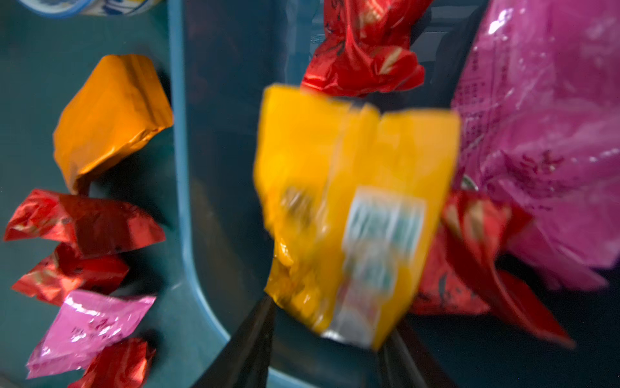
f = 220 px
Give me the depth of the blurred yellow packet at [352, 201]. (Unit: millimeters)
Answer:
about 64 millimeters
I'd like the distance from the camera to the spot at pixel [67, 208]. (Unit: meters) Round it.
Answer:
about 0.14 meters
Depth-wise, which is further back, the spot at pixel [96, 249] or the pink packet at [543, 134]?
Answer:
the spot at pixel [96, 249]
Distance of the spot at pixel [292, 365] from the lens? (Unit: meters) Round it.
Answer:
about 0.09 meters
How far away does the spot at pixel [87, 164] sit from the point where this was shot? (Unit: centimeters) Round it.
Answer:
about 15 centimeters
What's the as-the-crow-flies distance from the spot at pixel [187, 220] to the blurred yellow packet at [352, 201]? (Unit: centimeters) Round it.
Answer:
about 7 centimeters
